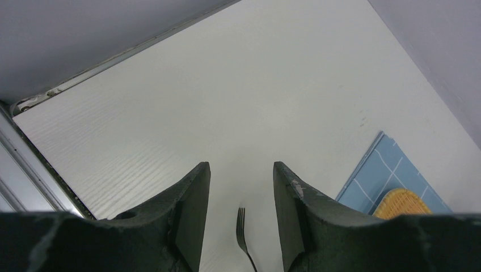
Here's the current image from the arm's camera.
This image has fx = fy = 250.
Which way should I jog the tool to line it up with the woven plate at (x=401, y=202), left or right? Pretty sure it's right.
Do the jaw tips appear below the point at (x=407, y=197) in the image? No.
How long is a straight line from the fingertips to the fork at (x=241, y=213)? That's about 0.239 m.
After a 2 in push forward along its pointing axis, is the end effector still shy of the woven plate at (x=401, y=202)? yes
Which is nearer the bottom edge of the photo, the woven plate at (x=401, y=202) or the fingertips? The woven plate at (x=401, y=202) is closer to the bottom edge than the fingertips.
